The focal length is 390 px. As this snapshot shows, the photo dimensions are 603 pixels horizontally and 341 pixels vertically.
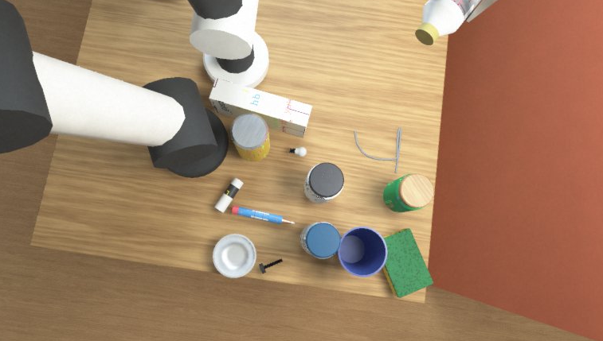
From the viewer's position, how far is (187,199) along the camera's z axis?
0.773 metres

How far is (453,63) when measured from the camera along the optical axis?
1.541 meters

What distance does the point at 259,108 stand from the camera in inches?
28.35

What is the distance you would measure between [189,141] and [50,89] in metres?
0.228

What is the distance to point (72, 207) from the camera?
0.758 meters

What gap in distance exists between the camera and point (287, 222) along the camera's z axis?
76.5 cm

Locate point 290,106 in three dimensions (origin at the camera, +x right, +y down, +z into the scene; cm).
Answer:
(-2.1, -11.9, 72.4)

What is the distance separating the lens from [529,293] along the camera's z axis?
884mm

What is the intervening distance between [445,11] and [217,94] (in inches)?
15.82

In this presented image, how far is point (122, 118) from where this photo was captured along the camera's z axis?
0.486 m

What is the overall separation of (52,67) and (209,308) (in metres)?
1.204

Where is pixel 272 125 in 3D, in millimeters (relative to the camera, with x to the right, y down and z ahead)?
(-57, -89, 774)

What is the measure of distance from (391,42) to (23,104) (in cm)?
70.8

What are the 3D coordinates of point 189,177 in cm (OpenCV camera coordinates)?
(-22.2, 1.4, 77.4)

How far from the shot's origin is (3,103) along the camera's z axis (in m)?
0.319

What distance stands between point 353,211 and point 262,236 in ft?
0.612

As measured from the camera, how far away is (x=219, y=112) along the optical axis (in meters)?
0.795
